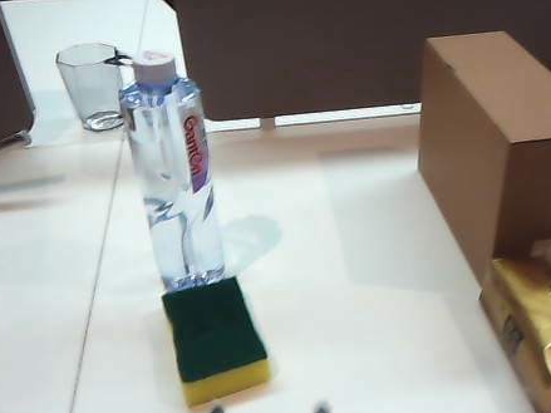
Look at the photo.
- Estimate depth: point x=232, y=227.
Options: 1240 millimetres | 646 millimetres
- 646 millimetres
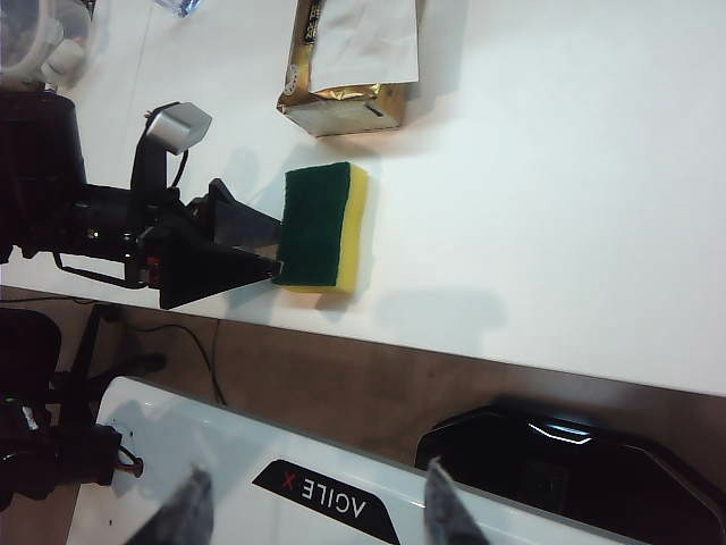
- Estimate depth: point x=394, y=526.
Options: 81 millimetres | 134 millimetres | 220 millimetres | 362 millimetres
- 362 millimetres
